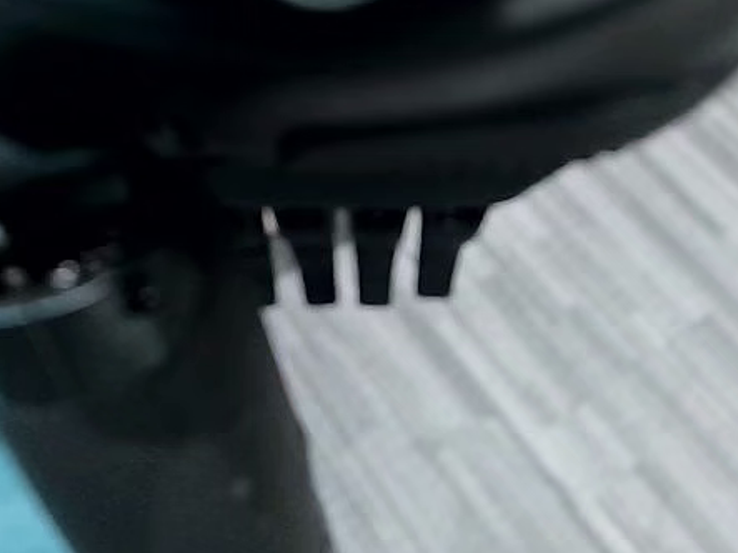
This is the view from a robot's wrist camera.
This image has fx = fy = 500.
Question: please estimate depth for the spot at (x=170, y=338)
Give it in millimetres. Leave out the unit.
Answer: 70

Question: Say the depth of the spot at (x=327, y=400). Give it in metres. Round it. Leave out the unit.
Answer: 0.62

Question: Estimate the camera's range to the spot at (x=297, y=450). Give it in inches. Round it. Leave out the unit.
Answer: 4

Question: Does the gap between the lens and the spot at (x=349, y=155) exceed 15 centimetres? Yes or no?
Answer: no

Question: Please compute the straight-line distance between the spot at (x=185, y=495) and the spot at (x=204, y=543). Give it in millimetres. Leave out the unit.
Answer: 14

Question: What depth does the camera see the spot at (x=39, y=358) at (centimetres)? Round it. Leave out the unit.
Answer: 6

